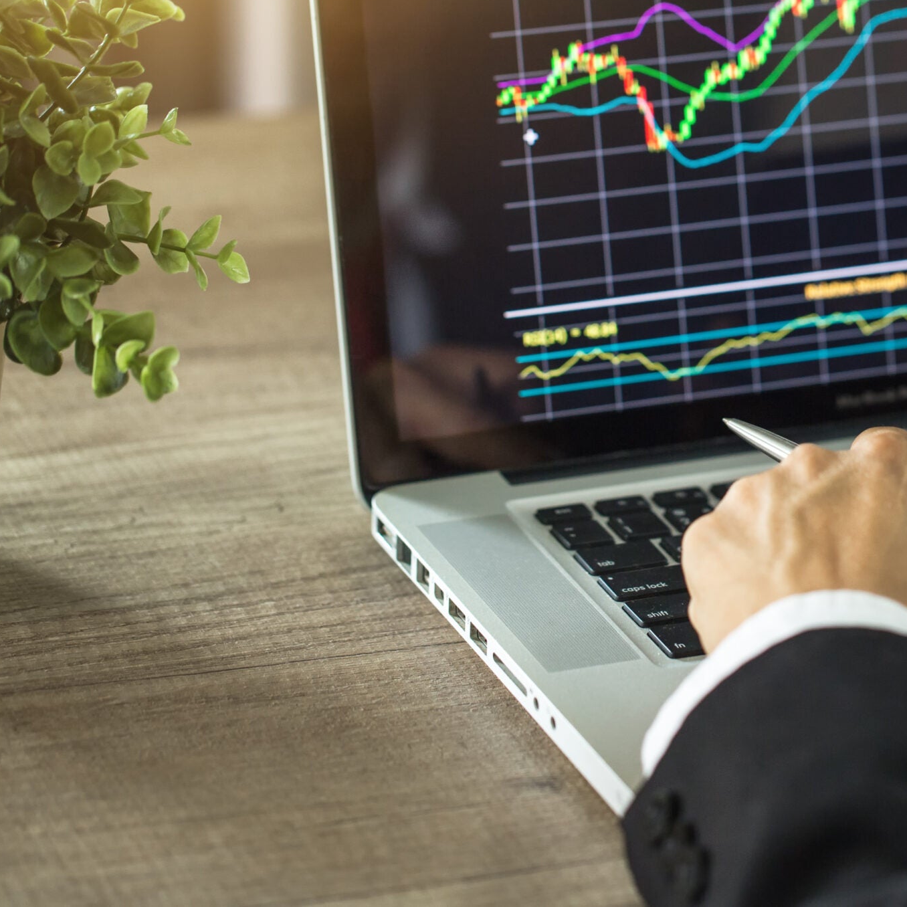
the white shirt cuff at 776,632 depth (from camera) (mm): 708
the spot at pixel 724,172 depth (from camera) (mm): 986
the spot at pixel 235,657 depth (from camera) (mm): 848
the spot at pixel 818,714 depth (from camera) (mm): 678
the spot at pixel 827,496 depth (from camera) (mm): 769
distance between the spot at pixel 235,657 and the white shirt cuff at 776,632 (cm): 23.7
